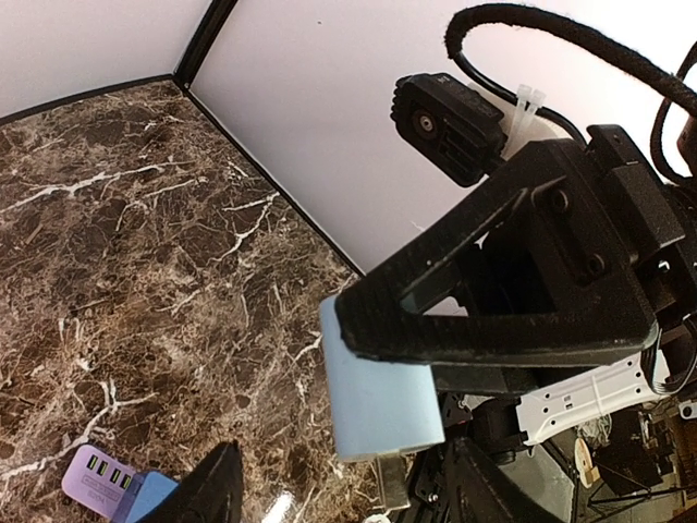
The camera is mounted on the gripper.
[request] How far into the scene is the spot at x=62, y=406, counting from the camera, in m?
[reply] 0.251
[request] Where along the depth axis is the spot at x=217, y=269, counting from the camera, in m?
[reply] 0.438
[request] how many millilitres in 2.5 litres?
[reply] 2.5 litres is 2500 millilitres.
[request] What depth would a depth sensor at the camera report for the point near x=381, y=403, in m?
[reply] 0.081
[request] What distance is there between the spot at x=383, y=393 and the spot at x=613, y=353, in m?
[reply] 0.058
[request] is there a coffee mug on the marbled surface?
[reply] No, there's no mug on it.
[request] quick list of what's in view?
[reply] black robot gripper, light blue block, purple-and-blue piece, camera, cables, marbled surface
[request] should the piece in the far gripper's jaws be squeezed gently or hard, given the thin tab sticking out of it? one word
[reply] Gently
